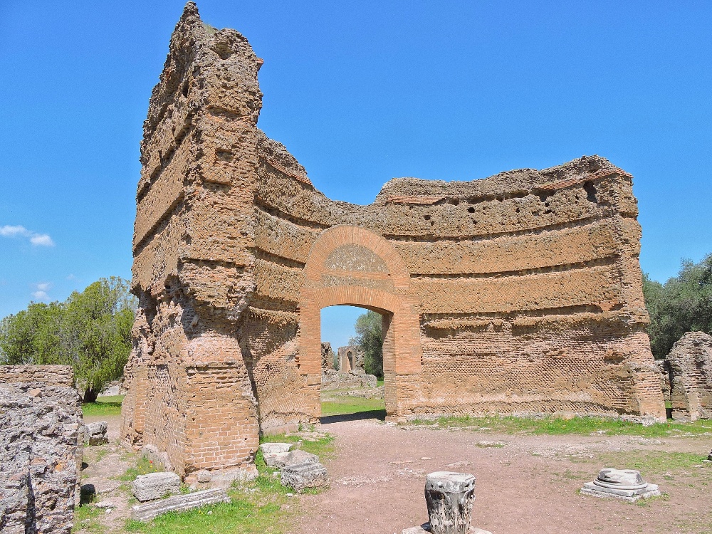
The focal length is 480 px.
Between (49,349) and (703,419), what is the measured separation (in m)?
24.8

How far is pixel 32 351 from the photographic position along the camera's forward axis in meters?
22.3

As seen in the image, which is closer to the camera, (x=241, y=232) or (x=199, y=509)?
(x=199, y=509)

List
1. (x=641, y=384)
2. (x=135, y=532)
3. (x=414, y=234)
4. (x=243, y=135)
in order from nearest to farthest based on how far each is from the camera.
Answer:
(x=135, y=532) → (x=243, y=135) → (x=641, y=384) → (x=414, y=234)

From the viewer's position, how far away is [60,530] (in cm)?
456

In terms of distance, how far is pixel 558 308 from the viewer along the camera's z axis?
1370cm

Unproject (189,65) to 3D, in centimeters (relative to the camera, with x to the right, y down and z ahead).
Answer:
(-332, -402, 959)

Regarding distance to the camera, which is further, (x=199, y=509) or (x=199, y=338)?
(x=199, y=338)

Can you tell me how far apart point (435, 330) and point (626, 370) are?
5096 millimetres

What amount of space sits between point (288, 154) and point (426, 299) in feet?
19.4

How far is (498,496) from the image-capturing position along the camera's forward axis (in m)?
6.55

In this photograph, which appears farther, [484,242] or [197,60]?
[484,242]

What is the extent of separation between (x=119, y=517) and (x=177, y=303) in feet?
11.7

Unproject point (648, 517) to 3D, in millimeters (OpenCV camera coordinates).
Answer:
(3393, 2913, 5590)

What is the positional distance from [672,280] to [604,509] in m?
24.8

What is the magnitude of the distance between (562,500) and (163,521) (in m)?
5.06

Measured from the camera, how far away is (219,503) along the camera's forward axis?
251 inches

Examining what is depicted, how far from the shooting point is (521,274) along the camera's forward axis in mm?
14430

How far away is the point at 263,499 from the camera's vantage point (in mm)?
6625

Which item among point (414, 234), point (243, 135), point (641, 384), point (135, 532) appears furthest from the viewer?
point (414, 234)

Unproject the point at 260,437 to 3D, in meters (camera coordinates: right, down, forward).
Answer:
(-2.07, 3.69, 10.42)

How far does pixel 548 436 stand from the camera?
11.1m

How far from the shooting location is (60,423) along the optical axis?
17.3ft
